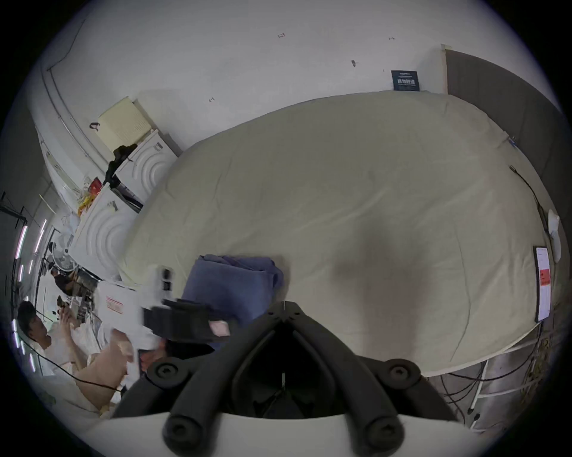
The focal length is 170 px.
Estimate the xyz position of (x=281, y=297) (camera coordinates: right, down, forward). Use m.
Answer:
(-0.007, 0.113, 0.265)

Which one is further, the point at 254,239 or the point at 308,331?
the point at 254,239

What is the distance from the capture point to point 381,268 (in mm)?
230

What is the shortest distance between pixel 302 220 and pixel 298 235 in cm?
3.6

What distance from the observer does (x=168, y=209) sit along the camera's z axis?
2.083 ft

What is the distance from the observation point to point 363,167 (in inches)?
13.91

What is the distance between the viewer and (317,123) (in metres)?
0.57

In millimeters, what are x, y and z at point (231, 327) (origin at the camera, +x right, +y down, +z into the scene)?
(-71, 127, 188)

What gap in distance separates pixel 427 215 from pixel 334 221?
0.595 ft

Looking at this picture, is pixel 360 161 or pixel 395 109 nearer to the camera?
pixel 360 161

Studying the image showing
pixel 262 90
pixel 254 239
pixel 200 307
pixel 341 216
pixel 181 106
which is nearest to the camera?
pixel 200 307

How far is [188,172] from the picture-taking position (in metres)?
0.79

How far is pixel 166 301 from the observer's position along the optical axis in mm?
157

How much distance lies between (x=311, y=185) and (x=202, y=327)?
0.34 m

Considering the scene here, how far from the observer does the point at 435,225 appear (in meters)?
0.22

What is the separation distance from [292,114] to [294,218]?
69.1 cm

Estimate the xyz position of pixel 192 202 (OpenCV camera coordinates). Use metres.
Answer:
(-0.348, -0.100, 0.566)

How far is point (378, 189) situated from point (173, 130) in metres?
1.71

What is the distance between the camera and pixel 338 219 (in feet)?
1.01

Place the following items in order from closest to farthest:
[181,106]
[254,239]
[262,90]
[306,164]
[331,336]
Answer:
[331,336], [254,239], [306,164], [262,90], [181,106]

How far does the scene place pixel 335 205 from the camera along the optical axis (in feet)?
1.06

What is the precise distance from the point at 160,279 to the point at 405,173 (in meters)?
0.49

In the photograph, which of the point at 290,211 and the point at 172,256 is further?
the point at 172,256
